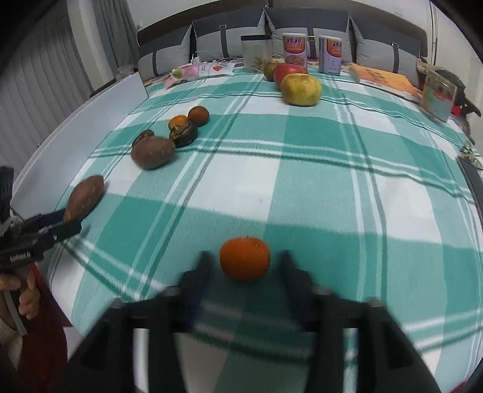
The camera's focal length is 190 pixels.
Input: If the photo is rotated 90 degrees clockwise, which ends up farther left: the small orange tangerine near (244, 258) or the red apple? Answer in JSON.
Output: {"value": "the small orange tangerine"}
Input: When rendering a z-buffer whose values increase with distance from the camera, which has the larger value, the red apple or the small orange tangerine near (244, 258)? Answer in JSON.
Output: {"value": "the red apple"}
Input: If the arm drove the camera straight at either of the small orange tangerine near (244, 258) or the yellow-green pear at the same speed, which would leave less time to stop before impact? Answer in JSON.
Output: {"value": "the small orange tangerine"}
